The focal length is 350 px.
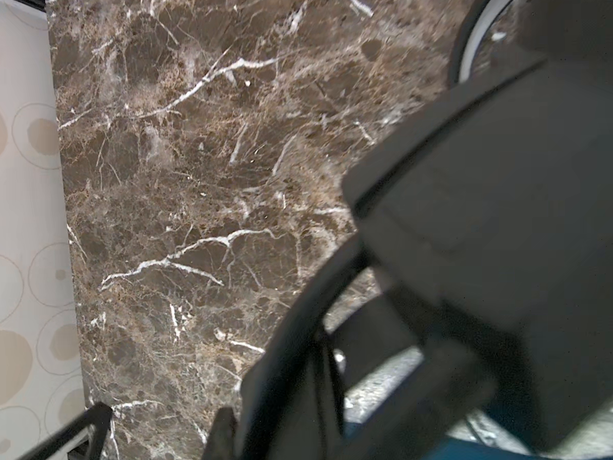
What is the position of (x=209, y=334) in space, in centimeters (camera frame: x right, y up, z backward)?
(-11.4, -11.4, -38.9)

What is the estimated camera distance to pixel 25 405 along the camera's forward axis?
1.594 ft

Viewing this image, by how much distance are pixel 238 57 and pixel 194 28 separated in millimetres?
70

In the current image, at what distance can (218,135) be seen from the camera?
0.360 m

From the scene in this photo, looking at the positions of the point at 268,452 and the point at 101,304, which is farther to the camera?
the point at 101,304

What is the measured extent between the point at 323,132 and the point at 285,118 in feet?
0.136

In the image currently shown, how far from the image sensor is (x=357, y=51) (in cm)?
29.6

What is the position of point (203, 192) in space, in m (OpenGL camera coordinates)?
(-0.117, 0.039, -0.375)

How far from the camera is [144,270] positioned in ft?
1.398

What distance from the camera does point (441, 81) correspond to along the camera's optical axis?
27.4 centimetres

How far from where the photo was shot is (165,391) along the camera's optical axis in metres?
0.430

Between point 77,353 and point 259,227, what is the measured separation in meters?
0.471

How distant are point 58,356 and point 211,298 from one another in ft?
1.222

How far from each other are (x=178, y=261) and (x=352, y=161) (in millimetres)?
232

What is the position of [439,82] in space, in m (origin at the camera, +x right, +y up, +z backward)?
(0.096, 0.103, -0.275)

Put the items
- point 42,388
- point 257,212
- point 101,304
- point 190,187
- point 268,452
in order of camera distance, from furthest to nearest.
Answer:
point 42,388 → point 101,304 → point 190,187 → point 257,212 → point 268,452

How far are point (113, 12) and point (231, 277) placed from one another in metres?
0.359

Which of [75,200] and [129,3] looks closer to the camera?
[129,3]

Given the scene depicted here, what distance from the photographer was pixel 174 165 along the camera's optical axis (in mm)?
390

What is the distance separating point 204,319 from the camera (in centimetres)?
39.0

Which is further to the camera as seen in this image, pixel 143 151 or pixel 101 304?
pixel 101 304

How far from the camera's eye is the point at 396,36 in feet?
0.931

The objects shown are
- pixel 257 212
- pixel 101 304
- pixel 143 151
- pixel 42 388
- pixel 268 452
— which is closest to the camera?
pixel 268 452
